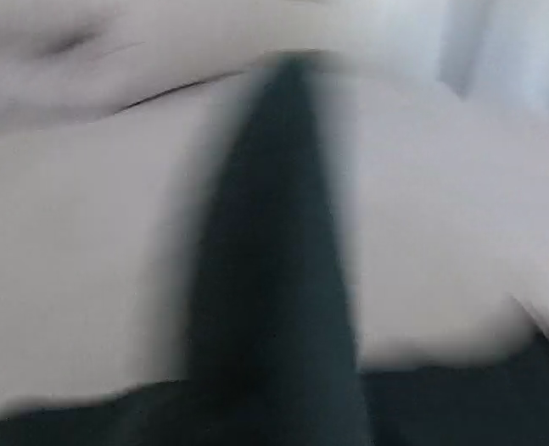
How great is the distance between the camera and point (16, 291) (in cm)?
39.4

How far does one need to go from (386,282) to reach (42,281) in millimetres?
279

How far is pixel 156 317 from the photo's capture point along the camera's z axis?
36.4 cm

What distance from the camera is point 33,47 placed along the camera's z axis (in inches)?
37.22

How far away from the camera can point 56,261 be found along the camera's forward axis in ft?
1.42

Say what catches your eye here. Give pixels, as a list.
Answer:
- sweater [283,323]

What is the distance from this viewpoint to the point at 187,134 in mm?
798

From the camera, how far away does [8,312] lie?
367mm

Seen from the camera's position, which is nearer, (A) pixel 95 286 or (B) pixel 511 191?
(A) pixel 95 286

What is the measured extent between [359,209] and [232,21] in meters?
0.92

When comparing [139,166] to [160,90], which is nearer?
[139,166]

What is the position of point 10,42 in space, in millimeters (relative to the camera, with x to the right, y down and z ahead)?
(-540, -408, 944)

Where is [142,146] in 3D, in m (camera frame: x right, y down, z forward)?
(-0.188, -0.118, 0.737)

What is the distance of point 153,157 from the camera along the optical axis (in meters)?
0.69

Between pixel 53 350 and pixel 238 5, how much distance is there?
3.737ft

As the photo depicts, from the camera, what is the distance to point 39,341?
0.34 m

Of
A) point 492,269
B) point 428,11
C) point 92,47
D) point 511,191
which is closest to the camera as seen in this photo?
point 492,269

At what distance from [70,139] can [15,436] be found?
617mm
